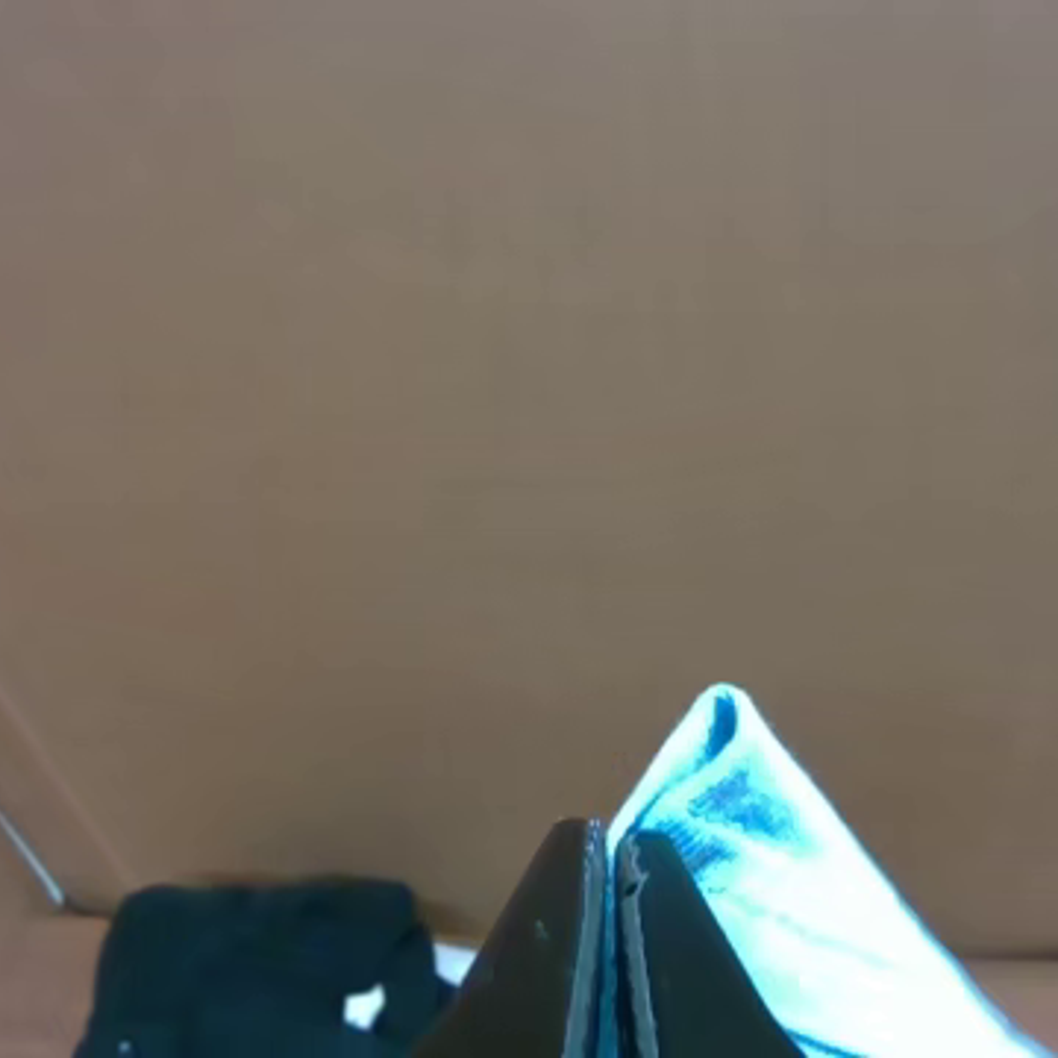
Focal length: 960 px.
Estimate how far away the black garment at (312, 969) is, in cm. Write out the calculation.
Actual size ≈ 21.7 cm
Endpoints: (98, 969), (433, 969)
Size in pixels = 433 − 98 = 335 px
Distance = focal length × actual size / size in pixels = 960 × 21.7 / 335 = 62.2 cm
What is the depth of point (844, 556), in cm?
52.1
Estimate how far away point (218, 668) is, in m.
0.60
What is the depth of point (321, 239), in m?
0.43
